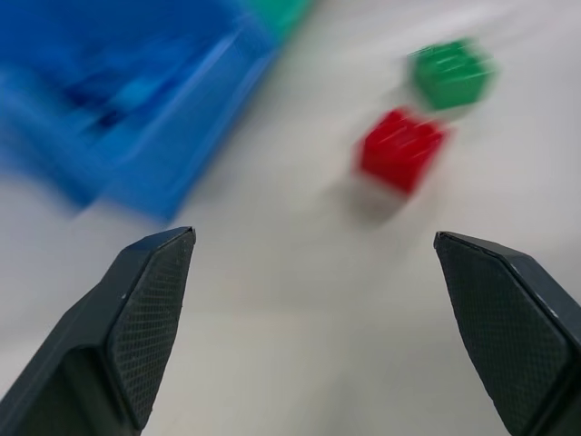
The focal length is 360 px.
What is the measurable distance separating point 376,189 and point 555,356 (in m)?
0.124

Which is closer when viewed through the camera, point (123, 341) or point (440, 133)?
point (123, 341)

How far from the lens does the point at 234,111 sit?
184 millimetres

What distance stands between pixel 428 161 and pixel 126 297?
0.454 feet

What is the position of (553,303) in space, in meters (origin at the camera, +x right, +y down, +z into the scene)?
(0.046, 0.015, 0.062)

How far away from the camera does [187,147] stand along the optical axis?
0.539 feet

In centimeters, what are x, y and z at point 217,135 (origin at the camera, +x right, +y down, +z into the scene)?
(-3.6, -4.1, 17.7)

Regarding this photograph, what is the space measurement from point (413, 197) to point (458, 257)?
0.279 ft

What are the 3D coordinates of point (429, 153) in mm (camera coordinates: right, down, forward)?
(61, -29, 157)

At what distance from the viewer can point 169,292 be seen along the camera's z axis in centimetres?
8.2

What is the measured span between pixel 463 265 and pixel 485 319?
0.014 meters

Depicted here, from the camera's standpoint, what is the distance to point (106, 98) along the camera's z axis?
0.230 metres

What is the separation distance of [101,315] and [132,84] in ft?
0.694

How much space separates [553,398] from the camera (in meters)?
0.059

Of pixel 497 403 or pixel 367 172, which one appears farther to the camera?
pixel 367 172

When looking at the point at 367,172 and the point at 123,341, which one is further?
the point at 367,172

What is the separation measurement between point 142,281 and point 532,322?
72 millimetres

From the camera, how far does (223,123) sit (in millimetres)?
180

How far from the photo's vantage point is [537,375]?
0.204 feet

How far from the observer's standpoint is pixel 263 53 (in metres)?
0.196

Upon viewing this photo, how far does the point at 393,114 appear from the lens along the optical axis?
0.170 m
